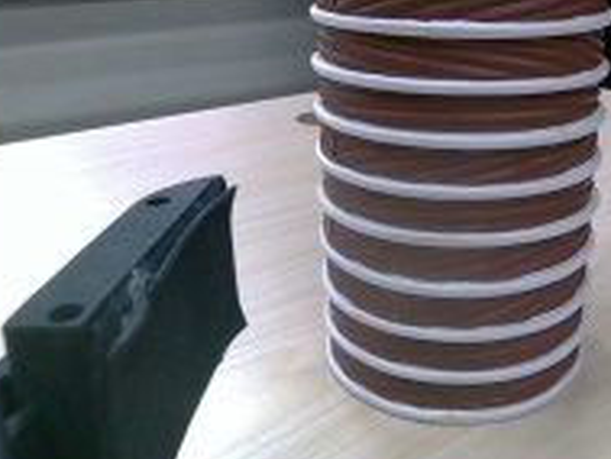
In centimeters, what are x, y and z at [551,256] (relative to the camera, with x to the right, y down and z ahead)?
(6.8, 0.8, 18.7)

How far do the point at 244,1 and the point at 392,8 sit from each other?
1505 mm

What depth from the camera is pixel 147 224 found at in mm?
90

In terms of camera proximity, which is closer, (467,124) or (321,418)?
(467,124)

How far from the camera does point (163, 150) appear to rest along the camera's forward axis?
0.486m

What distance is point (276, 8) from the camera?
1639 millimetres

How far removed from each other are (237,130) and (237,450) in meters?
0.344

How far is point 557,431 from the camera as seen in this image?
194 mm

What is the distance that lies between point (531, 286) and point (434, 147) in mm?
49

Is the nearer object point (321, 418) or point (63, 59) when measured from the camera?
point (321, 418)

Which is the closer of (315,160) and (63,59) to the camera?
(315,160)

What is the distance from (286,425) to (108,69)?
1.396m

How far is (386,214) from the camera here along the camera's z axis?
0.187 meters

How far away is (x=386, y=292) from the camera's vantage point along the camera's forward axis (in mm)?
198

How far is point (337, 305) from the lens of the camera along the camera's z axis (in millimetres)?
216

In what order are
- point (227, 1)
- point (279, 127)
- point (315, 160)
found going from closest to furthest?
point (315, 160) → point (279, 127) → point (227, 1)

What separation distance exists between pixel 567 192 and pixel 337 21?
0.252 feet

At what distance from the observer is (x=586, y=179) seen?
0.186 meters

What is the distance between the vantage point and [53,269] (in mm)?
322

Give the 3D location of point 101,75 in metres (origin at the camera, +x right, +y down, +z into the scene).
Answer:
(-0.406, -0.315, 1.490)

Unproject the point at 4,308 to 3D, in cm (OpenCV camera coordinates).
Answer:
(-11.2, 2.9, 29.1)

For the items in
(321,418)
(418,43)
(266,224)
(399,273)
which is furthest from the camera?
(266,224)
